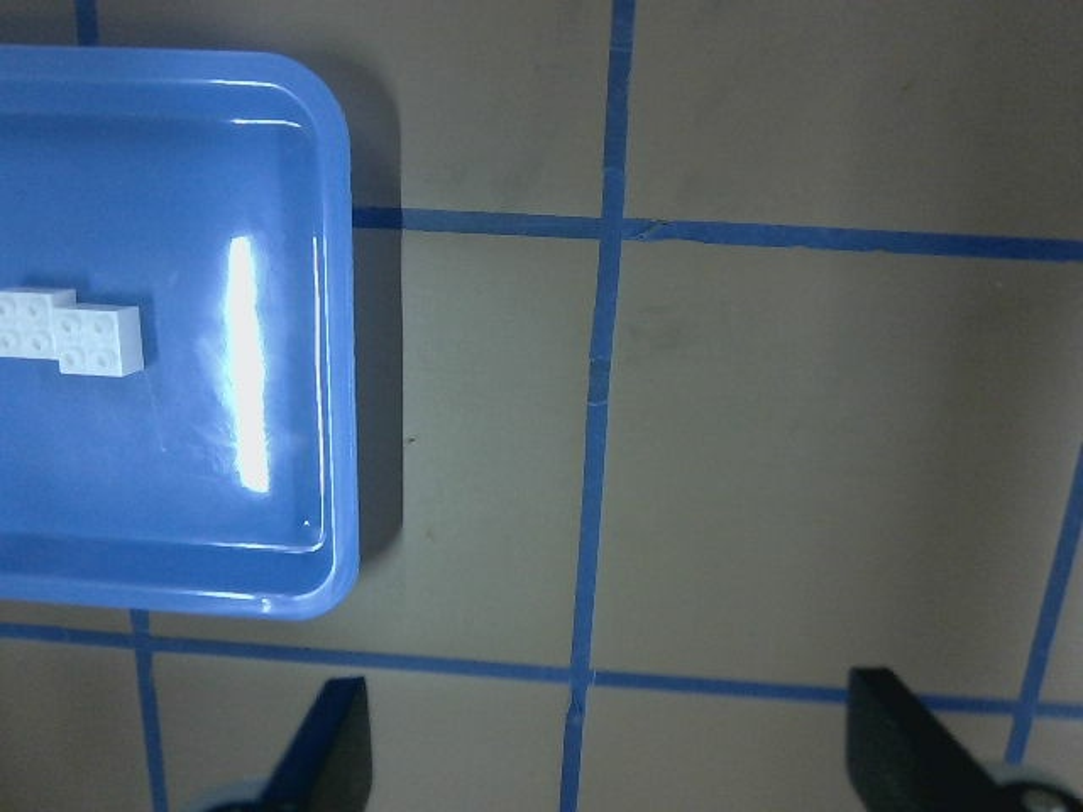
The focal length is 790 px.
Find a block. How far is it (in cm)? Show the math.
Location: (98, 337)
Edges: (98, 305), (98, 376)
Size in pixels = 376 - 305 = 71 px
Real size ≈ 3.4 cm
Distance = focal length × real size / size in pixels = 790 × 3.4 / 71 = 37.8 cm
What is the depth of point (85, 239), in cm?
38.4
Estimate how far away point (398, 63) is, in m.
0.354
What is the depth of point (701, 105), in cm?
35.0
